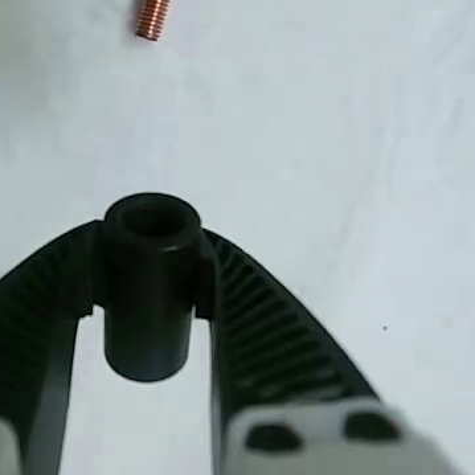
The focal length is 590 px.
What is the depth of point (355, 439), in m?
0.073
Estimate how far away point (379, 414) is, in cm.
7.9
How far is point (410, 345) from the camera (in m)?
0.229
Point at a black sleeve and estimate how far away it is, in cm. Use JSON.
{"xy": [151, 298], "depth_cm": 12.7}
